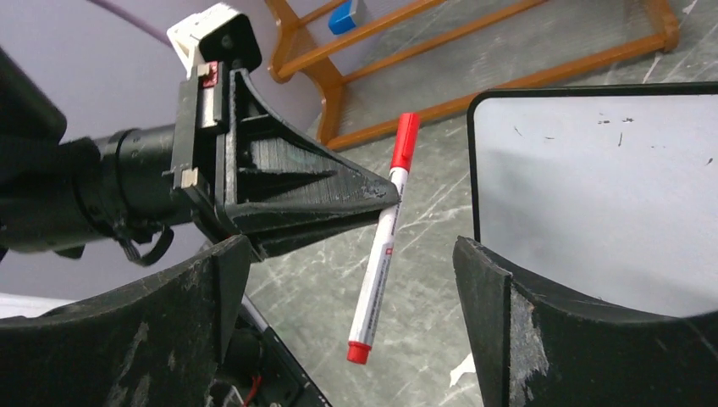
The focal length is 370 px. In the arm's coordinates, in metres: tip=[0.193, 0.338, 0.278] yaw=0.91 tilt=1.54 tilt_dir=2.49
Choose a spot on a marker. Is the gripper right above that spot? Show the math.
Marker: pixel (362, 332)
Spot straight below the gripper: (384, 275)
Gap right in the image ≈ -0.012 m
Gap up in the image ≈ -0.023 m
Image right, in the arm's axes = (cos(yaw), sin(yaw)) = (cos(0.91), sin(0.91)) = (0.614, 0.790)
Image up, in the arm's axes = (-sin(yaw), cos(yaw)) = (-0.790, 0.614)
Move = gap right × image right + gap up × image up = -0.012 × (0.614, 0.790) + (-0.023) × (-0.790, 0.614) = (0.011, -0.024) m
Target = tip + move = (0.193, 0.338) + (0.011, -0.024) = (0.204, 0.314) m
Distance to move = √(0.011² + (-0.024)²) = 0.026 m
Lined up (within 0.02 m)? 0.026 ≥ 0.02, so no
